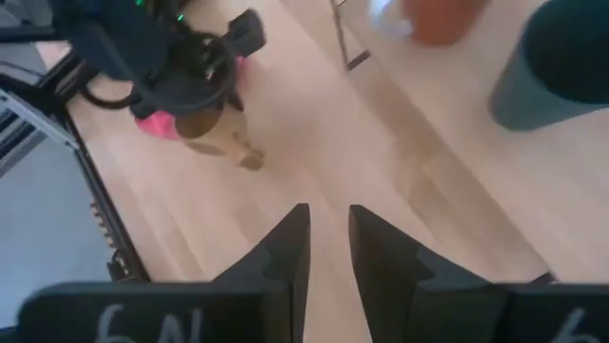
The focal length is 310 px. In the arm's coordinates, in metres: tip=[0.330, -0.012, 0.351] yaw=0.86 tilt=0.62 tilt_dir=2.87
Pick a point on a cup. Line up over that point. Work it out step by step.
Cup: pixel (538, 90)
Spot straight below the gripper: (385, 232)
Offset right in the picture ≈ 0.114 m
Offset up in the picture ≈ 0.089 m
Picture right, in the arm's axes = (cos(yaw), sin(yaw)) = (cos(0.86), sin(0.86)) = (0.652, 0.758)
Picture up, in the arm's axes = (-sin(yaw), cos(yaw)) = (-0.758, 0.652)
Move = offset right * picture right + offset up * picture up = 0.114 * (0.652, 0.758) + 0.089 * (-0.758, 0.652) = (0.007, 0.144) m
Goal = tip + move = (0.330, -0.012) + (0.007, 0.144) = (0.337, 0.132) m
Distance to move = sqrt(0.007^2 + 0.144^2) = 0.144 m
Lined up before the move (within 0.02 m)? 0.144 >= 0.02, so no
